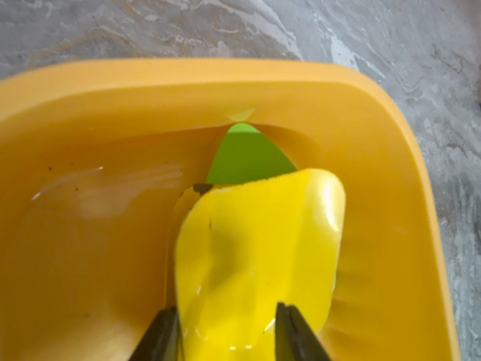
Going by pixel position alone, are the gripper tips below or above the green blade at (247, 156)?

In the photo, the gripper tips are below the green blade at (247, 156).

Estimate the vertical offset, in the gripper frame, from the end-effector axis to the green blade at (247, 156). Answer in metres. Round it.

Shift 0.03 m up.

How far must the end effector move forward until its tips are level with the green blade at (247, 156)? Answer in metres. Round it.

Something like 0.05 m.

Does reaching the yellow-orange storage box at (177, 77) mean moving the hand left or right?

That's left.

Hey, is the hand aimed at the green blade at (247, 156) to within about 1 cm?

No

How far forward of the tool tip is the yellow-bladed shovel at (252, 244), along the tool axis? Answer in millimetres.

16 mm along the approach axis.

